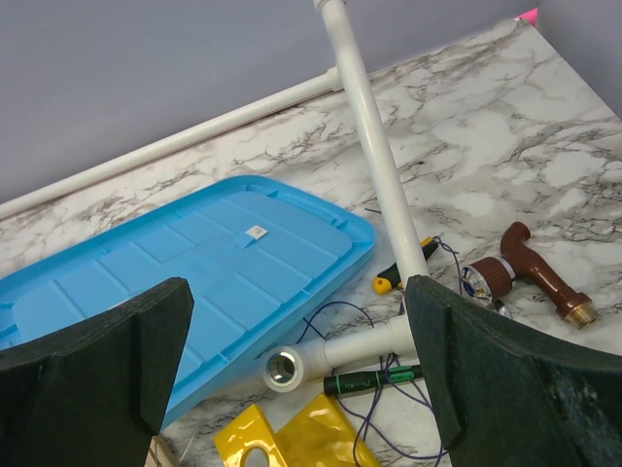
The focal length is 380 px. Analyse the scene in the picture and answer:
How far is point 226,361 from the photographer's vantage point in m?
0.288

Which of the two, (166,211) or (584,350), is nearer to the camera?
(584,350)

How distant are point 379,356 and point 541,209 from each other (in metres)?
0.219

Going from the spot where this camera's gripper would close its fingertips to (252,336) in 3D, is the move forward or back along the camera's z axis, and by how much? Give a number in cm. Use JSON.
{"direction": "forward", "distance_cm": 16.2}

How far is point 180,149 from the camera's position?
63.8 centimetres

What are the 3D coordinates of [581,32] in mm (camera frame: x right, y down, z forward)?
(333, -252, 468)

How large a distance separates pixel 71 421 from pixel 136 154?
64.1cm

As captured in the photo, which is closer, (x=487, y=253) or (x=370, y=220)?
(x=487, y=253)

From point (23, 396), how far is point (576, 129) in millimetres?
507

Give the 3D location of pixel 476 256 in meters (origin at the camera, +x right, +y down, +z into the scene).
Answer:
(0.161, 0.021, 0.375)

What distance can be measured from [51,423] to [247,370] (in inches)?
11.12

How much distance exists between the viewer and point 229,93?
589 mm

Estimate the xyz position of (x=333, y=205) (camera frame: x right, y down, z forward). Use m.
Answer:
(0.024, -0.035, 0.446)

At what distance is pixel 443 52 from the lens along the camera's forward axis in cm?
55.6

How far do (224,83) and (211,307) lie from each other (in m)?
0.384

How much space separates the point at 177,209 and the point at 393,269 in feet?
0.878

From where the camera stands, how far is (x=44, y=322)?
1.041 ft

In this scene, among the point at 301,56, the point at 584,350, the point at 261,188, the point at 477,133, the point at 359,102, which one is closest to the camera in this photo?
the point at 584,350

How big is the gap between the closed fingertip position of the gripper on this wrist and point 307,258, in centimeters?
23.7

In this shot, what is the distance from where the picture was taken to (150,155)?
637 millimetres

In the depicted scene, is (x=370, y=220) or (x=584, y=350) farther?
(x=370, y=220)

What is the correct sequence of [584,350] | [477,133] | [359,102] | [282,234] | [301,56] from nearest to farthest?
1. [584,350]
2. [359,102]
3. [282,234]
4. [477,133]
5. [301,56]

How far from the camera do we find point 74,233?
0.619 m

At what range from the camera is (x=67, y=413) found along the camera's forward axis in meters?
0.075

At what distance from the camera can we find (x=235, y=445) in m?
0.264

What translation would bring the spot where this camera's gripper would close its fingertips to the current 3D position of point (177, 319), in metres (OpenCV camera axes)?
(-0.042, 0.010, -0.016)

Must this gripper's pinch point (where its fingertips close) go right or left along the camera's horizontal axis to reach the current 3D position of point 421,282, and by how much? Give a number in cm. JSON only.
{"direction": "right", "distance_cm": 4.4}
